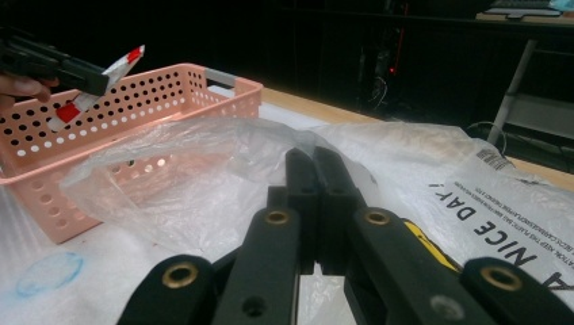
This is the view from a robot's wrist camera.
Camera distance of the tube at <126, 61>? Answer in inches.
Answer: Looks like 12.0 in.
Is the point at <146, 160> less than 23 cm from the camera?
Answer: No.
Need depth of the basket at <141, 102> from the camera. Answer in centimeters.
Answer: The basket at <141, 102> sits about 47.6 cm away.
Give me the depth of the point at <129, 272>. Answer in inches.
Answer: Close to 9.8 in.
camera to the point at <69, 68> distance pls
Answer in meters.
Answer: Looks like 0.285 m.
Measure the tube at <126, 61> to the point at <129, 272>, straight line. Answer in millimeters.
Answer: Straight line: 209 mm.
